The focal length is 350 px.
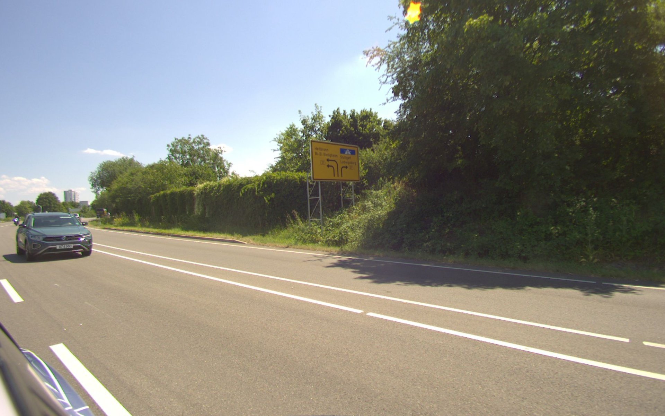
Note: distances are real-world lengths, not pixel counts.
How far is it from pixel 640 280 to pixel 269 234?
14.2 metres

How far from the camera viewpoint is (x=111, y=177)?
64.2 meters

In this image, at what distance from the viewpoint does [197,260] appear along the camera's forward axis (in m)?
11.0

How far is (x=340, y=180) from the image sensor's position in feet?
53.7

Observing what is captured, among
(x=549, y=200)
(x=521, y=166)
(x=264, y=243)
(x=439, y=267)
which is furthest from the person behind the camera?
(x=264, y=243)

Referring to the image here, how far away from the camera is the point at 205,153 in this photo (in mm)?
48067

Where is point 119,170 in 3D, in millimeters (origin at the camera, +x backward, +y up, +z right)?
(-65440, 6691, -39391)

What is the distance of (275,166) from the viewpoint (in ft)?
86.6

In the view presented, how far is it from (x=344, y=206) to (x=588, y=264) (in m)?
10.6

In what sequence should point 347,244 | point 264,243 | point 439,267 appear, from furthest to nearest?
point 264,243 → point 347,244 → point 439,267

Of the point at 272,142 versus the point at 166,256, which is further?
the point at 272,142

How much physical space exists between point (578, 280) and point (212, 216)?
20.5 m

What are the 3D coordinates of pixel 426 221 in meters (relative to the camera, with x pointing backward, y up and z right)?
(-14.18, -0.60, 4.05)

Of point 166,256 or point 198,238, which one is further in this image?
point 198,238

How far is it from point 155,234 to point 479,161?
20.3 meters

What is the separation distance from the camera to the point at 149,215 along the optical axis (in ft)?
113

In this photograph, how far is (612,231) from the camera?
9452 millimetres

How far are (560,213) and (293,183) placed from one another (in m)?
12.1

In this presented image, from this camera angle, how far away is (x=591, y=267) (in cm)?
835

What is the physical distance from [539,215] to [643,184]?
10.0 ft

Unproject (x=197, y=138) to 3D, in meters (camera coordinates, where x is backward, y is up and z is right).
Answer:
(-49.10, 9.41, -18.37)

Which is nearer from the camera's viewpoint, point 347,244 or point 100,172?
point 347,244

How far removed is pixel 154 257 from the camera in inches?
470
